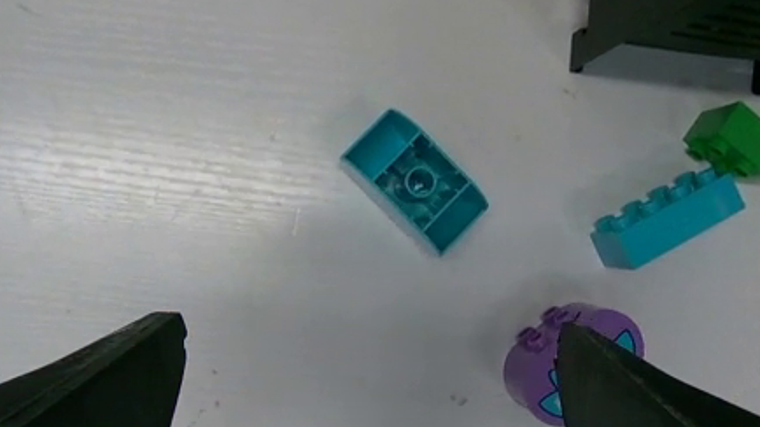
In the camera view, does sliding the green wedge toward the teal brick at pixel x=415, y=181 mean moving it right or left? left
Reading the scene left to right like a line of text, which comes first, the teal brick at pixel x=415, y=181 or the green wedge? the teal brick
